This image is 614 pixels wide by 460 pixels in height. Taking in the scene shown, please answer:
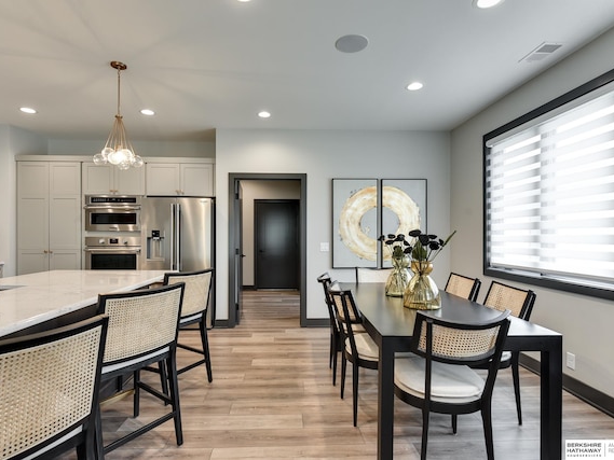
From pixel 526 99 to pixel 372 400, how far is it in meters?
3.00

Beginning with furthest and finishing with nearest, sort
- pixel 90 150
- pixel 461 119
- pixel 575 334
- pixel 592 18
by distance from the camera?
pixel 90 150, pixel 461 119, pixel 575 334, pixel 592 18

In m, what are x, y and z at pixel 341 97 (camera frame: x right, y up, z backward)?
(0.35, 1.35, -3.30)

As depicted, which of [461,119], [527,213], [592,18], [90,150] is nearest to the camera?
[592,18]

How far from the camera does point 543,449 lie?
1.63 meters

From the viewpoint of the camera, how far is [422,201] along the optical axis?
14.5ft

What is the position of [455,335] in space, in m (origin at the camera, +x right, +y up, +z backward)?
(0.68, -0.48, -1.49)

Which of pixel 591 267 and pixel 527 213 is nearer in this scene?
pixel 591 267

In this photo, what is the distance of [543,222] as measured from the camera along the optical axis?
290 cm

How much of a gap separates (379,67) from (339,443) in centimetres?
276

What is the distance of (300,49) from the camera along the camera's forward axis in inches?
95.3

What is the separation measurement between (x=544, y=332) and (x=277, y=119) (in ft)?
10.8

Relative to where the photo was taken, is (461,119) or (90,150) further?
(90,150)

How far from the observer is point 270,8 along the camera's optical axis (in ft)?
6.45

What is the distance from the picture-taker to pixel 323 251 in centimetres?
438

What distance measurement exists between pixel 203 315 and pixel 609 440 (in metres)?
2.72

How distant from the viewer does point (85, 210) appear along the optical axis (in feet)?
13.9

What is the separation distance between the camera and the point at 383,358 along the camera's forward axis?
5.15 ft

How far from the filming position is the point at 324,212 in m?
4.36

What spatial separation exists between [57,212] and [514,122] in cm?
550

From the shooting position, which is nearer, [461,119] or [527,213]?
[527,213]

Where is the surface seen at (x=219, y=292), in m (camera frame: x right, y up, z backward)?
(-1.15, -0.82, -4.21)

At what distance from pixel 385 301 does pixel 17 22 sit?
3.10 m
